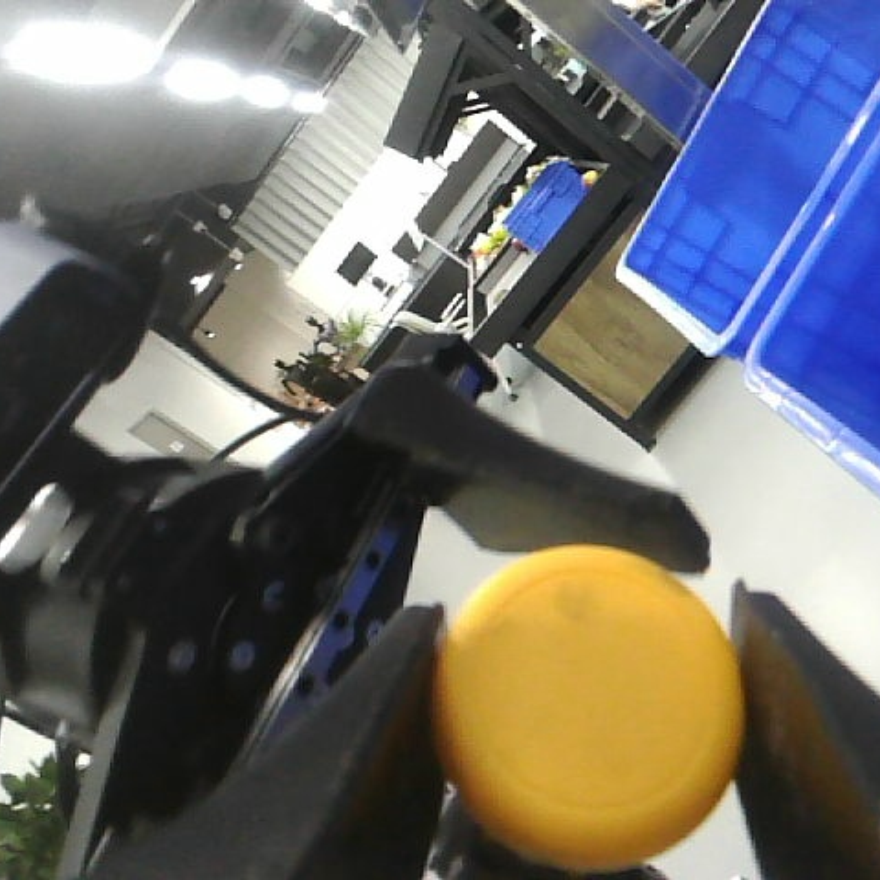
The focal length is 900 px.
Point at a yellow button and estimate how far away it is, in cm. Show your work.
Location: (591, 704)
Opposite edges: (435, 708), (741, 708)
Size in the image = 741 - 435 = 306 px
Physical size ≈ 3.5 cm
Distance = focal length · physical size / size in the image = 900 · 3.5 / 306 = 10.3 cm
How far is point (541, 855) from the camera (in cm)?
9.9
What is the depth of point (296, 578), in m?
0.191
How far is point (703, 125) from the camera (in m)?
0.937
